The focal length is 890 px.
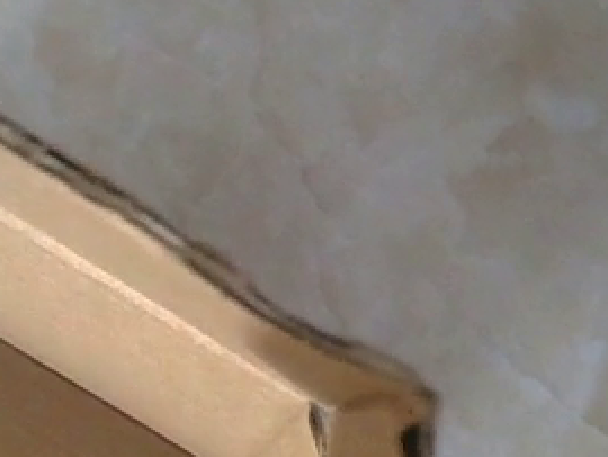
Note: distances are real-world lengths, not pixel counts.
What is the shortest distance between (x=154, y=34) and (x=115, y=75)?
1.9 cm

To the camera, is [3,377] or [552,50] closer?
[3,377]

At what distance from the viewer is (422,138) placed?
11.91 inches

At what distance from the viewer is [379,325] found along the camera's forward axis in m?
0.290

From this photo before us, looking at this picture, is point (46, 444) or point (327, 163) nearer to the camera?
point (46, 444)

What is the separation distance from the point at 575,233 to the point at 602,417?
0.204 ft

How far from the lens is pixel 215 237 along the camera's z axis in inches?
11.58

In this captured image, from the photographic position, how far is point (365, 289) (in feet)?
0.958

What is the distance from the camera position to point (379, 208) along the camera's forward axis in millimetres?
297

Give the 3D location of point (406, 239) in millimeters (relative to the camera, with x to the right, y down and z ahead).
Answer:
(34, 4, 296)

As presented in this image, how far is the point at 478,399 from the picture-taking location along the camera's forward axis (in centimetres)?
28.6

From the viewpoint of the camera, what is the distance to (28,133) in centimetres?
30.0

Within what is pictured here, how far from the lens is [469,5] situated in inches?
12.29

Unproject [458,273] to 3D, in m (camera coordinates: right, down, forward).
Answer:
(0.052, 0.015, 0.294)

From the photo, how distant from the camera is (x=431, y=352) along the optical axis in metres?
0.289

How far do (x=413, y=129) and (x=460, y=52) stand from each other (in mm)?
33

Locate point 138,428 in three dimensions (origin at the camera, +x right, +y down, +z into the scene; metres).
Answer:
(-0.051, 0.062, 0.275)

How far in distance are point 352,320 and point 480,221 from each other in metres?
0.055

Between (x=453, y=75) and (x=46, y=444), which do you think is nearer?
(x=46, y=444)

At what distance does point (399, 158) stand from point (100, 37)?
0.362ft
